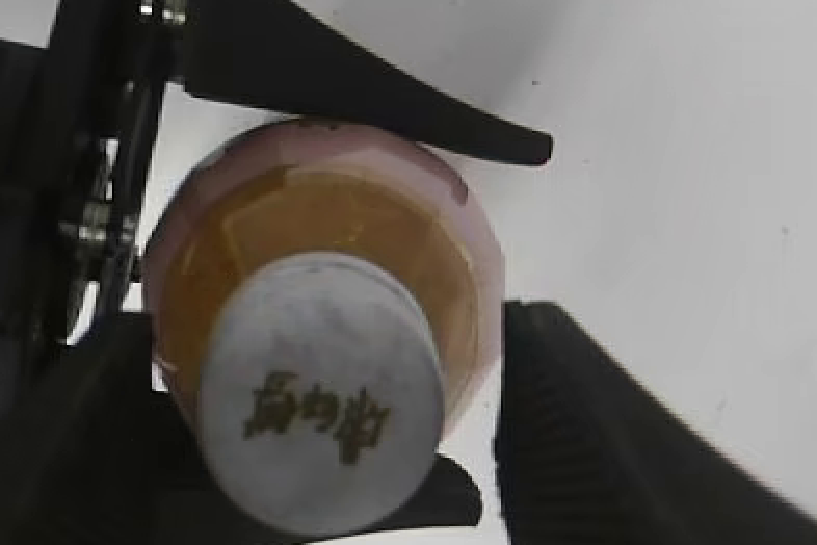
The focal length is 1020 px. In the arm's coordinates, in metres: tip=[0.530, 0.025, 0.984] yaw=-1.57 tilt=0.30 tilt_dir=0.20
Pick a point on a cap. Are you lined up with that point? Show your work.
Cap: at (319, 390)
Spot straight below the gripper: (327, 384)
Offset right in the picture ≈ -0.001 m
Offset up in the picture ≈ 0.000 m
Picture right, in the arm's axes = (cos(yaw), sin(yaw)) = (cos(-1.57), sin(-1.57)) = (0.001, -1.000)
Picture up, in the arm's axes = (-sin(yaw), cos(yaw)) = (1.000, 0.001)
Move = offset right * picture right + offset up * picture up = -0.001 * (0.001, -1.000) + 0.000 * (1.000, 0.001) = (0.000, 0.001) m
Target = tip + move = (0.530, 0.025) + (0.000, 0.001) = (0.530, 0.026) m
Distance to move = sqrt(0.000^2 + 0.001^2) = 0.001 m
Lined up (within 0.02 m)? 0.001 < 0.02, so yes
